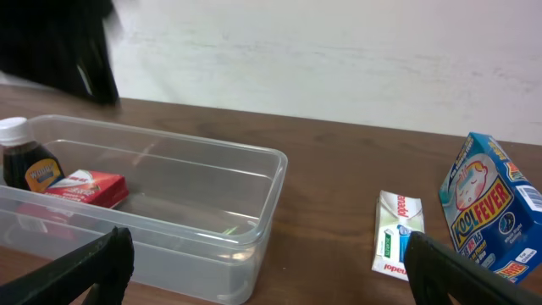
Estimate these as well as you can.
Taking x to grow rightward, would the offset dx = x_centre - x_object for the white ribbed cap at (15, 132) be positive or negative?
positive

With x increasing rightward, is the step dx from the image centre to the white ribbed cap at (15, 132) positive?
no

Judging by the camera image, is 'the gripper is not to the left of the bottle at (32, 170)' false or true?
true

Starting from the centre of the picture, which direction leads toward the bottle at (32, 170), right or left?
left

